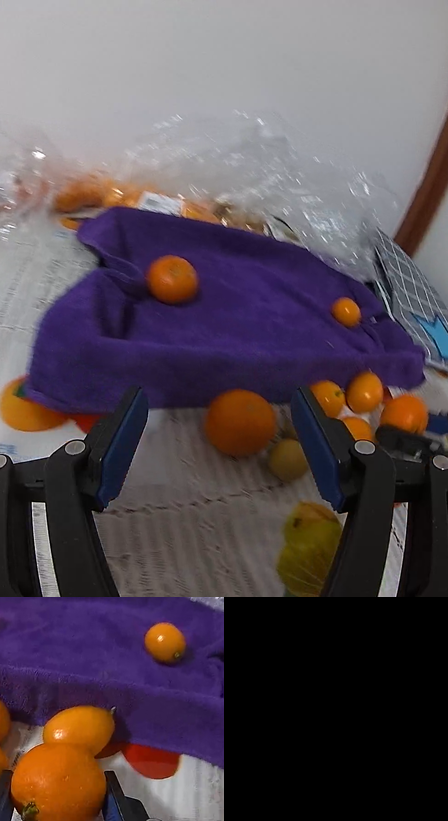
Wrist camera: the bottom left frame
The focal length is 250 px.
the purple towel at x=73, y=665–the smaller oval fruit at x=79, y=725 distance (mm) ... 84
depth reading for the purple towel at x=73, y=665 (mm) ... 200
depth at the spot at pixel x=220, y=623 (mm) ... 219
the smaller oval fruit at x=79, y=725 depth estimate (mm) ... 130
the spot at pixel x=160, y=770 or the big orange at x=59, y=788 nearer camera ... big orange at x=59, y=788
